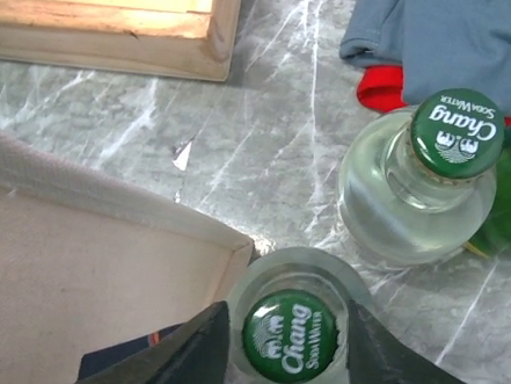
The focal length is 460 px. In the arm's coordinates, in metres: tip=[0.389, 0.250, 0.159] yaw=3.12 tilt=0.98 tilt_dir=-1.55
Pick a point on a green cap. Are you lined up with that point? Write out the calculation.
Green cap: pixel (289, 333)
Going straight down, the gripper lands at: (285, 314)
Error right in the picture ≈ 0.003 m
Error up in the picture ≈ -0.005 m
Picture right, in the arm's axes = (cos(yaw), sin(yaw)) = (cos(3.12), sin(3.12)) = (-1.000, 0.022)
Picture up, in the arm's axes = (-sin(yaw), cos(yaw)) = (-0.022, -1.000)
Move = error right * picture right + error up * picture up = 0.003 * (-1.000, 0.022) + (-0.005) * (-0.022, -1.000) = (-0.003, 0.005) m
New position = tip + move = (0.389, 0.250) + (-0.003, 0.005) = (0.386, 0.255) m
Distance to move = sqrt((-0.003)^2 + 0.005^2) = 0.006 m
Lined up (within 0.02 m)? 0.006 < 0.02, so yes
